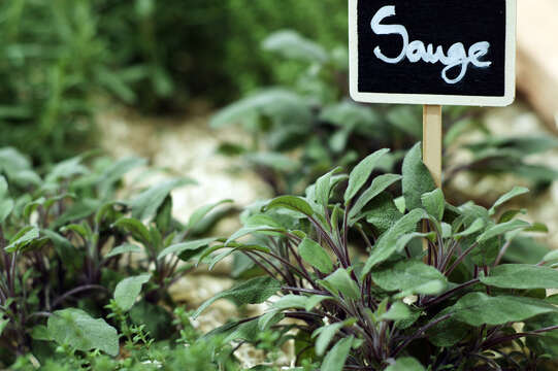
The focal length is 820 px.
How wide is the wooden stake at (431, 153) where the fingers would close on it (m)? 0.010 meters.
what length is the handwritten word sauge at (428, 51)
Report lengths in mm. 70 millimeters.
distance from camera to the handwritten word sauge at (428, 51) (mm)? 472 millimeters.
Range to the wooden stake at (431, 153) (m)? 0.485 meters.
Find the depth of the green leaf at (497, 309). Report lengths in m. 0.421 meters.
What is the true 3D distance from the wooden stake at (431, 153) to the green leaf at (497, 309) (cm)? 10.8 centimeters.
